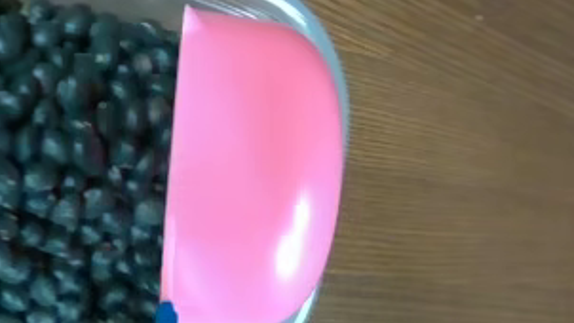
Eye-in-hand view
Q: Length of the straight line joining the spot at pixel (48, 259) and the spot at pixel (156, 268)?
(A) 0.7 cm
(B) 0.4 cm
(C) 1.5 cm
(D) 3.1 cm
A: (D)
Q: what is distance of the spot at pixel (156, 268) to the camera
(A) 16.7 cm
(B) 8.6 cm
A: (A)
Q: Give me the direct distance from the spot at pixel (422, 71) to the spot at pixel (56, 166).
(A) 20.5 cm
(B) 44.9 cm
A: (A)
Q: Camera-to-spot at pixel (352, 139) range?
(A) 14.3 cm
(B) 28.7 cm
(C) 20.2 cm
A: (B)
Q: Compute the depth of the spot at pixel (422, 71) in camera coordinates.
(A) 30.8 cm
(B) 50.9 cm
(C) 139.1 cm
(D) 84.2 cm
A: (A)
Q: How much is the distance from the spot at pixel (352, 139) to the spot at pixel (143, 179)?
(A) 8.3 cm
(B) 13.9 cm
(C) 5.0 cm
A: (B)
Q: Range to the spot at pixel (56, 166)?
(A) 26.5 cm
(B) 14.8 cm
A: (B)
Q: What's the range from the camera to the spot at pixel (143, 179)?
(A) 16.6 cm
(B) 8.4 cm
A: (A)
